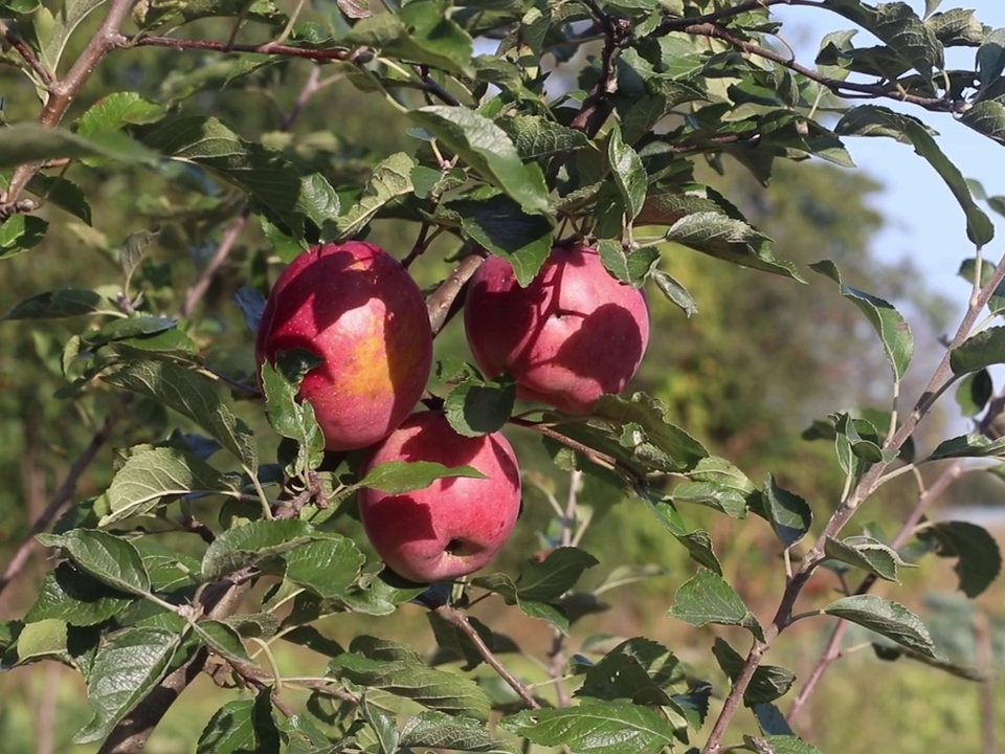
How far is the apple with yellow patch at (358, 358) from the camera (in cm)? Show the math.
Edge pixels: (345, 241), (345, 451)
Physical span ≈ 8.5 cm
Apparent span = 451 − 241 = 210 px
Focal length ≈ 3560 px
Depth = focal length × physical span / apparent span = 3560 × 8.5 / 210 = 144.1 cm
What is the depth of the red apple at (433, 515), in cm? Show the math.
Edge pixels: (434, 410), (434, 583)
Physical span ≈ 7.1 cm
Apparent span = 583 − 410 = 173 px
Depth = focal length × physical span / apparent span = 3560 × 7.1 / 173 = 146.1 cm
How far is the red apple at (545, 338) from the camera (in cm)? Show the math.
Edge pixels: (464, 328), (650, 328)
Physical span ≈ 7.7 cm
Apparent span = 650 − 464 = 186 px
Depth = focal length × physical span / apparent span = 3560 × 7.7 / 186 = 147.4 cm
